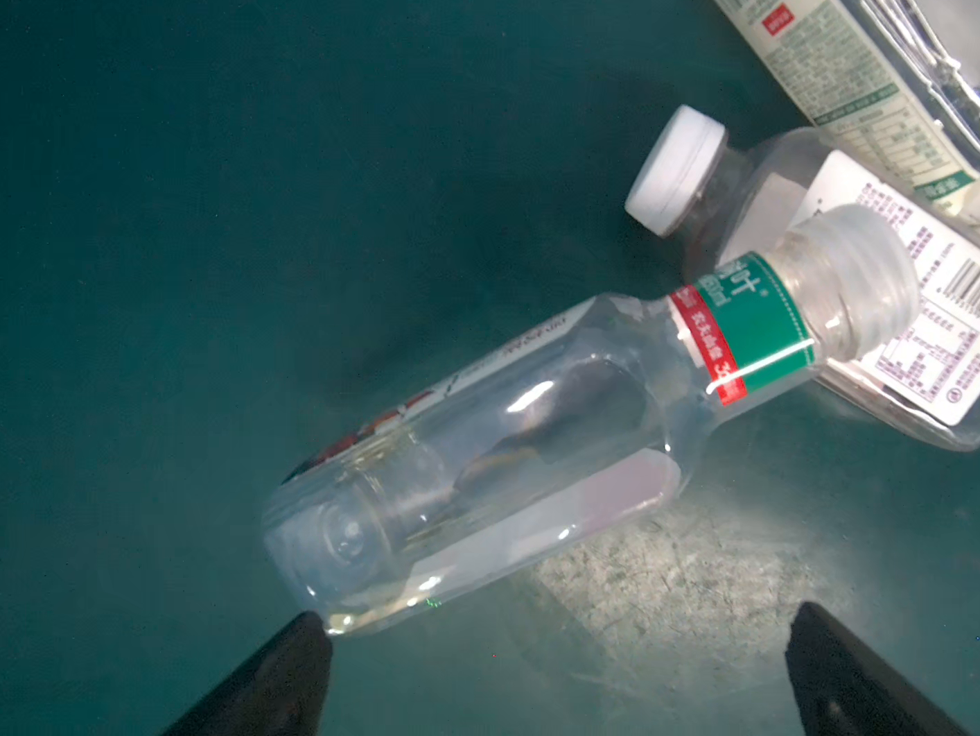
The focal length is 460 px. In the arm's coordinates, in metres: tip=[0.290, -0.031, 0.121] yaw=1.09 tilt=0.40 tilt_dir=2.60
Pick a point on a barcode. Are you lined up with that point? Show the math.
Barcode: pixel (976, 289)
Going straight down, the gripper lands at: (544, 538)
Error right in the picture ≈ 0.152 m
Error up in the picture ≈ 0.069 m
Picture right, in the arm's axes = (cos(yaw), sin(yaw)) = (cos(1.09), sin(1.09)) = (0.462, 0.887)
Picture up, in the arm's axes = (-sin(yaw), cos(yaw)) = (-0.887, 0.462)
Move = error right × picture right + error up × picture up = 0.152 × (0.462, 0.887) + 0.069 × (-0.887, 0.462) = (0.009, 0.167) m
Target = tip + move = (0.290, -0.031) + (0.009, 0.167) = (0.299, 0.136) m
Distance to move = √(0.009² + 0.167²) = 0.167 m
Lined up (within 0.02 m)? 0.167 ≥ 0.02, so no
